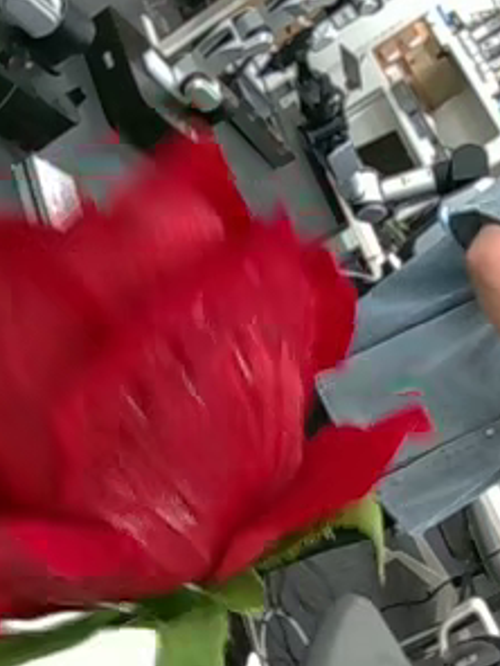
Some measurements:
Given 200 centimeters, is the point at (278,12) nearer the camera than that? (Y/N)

N

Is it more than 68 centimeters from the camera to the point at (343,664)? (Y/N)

Y

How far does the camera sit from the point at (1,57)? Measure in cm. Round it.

264 centimeters

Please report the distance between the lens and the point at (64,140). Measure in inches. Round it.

127 inches

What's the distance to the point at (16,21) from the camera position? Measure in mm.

2715 millimeters

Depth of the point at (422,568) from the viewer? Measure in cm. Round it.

372 centimeters

